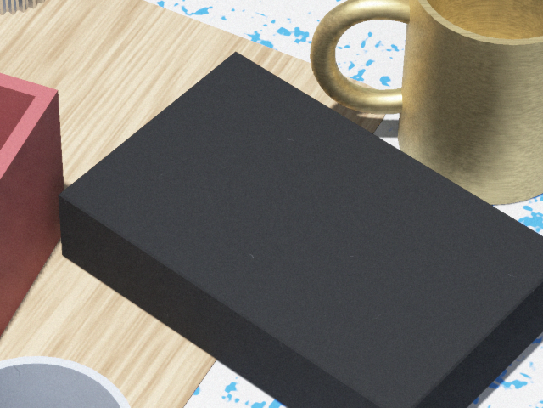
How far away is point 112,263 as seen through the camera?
3.035ft

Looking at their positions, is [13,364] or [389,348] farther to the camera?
[389,348]

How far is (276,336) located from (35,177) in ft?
0.356

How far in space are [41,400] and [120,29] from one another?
255 mm

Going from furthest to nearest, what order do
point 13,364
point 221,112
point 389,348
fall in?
1. point 221,112
2. point 389,348
3. point 13,364

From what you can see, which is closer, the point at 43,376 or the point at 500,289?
the point at 43,376

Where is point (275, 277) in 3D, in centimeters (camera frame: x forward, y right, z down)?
(89.6, 0.1, 2.7)

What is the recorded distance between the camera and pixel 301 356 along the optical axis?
2.865 feet

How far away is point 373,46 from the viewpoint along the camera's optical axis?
1.031 meters

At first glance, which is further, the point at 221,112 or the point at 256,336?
the point at 221,112

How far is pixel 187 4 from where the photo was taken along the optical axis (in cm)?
104.6

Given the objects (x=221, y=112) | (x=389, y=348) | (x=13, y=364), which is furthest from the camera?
(x=221, y=112)

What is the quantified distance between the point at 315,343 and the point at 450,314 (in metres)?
0.051

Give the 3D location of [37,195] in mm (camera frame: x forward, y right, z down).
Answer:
(915, -86, -3)

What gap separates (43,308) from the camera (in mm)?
930

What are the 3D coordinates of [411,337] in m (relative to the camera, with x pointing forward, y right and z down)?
(0.878, 0.049, 0.047)

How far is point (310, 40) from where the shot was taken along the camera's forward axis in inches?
40.65

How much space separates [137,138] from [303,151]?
0.063 meters

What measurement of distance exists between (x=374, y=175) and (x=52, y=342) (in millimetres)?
136

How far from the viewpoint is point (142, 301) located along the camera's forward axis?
3.039ft

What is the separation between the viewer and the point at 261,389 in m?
0.907

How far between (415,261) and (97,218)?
11.8 cm

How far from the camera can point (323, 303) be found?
2.914ft
